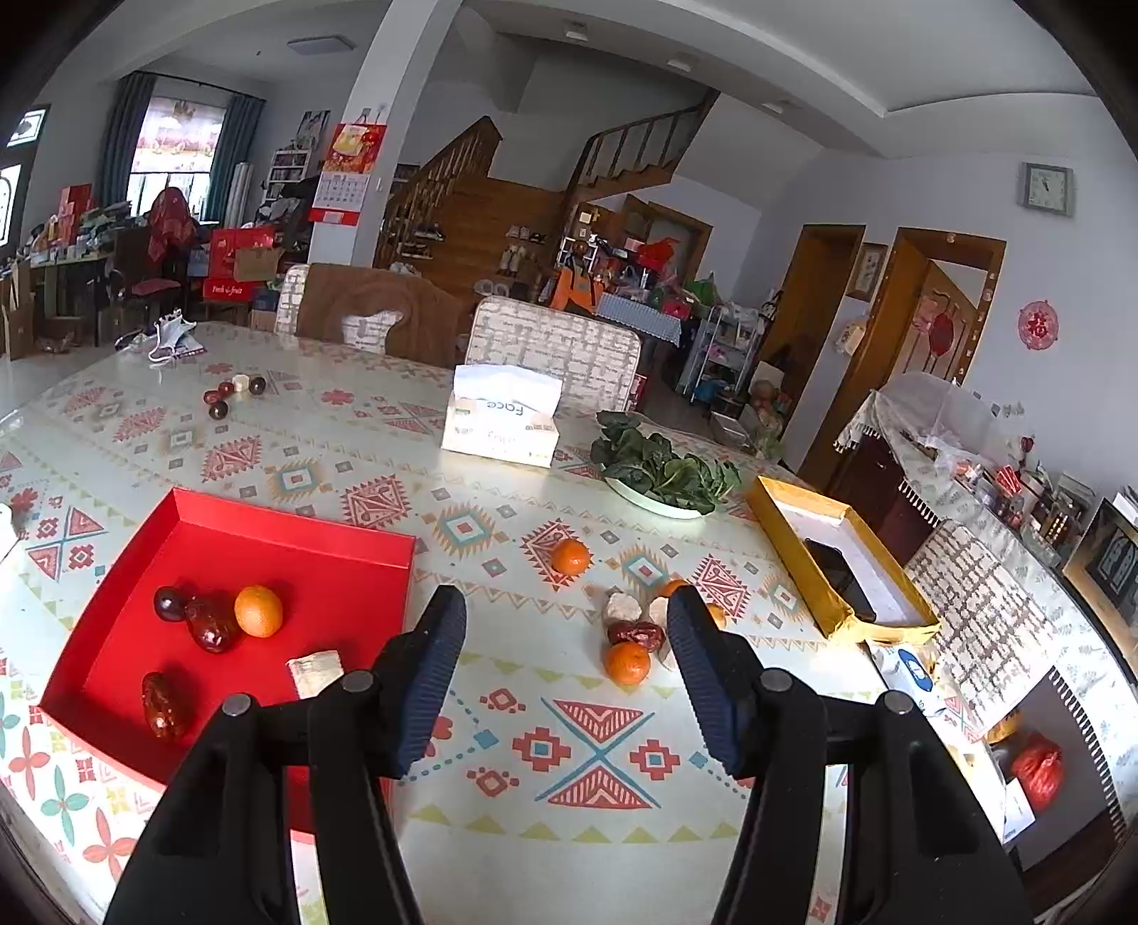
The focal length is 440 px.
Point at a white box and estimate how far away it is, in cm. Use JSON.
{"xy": [507, 432], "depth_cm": 51.4}
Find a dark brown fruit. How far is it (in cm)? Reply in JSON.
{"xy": [215, 630], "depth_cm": 19.5}
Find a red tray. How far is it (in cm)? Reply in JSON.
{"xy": [341, 579], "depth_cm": 29.9}
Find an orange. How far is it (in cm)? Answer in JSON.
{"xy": [258, 611], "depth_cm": 21.9}
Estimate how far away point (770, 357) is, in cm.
366.6
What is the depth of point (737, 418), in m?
3.705
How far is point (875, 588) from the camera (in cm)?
52.7
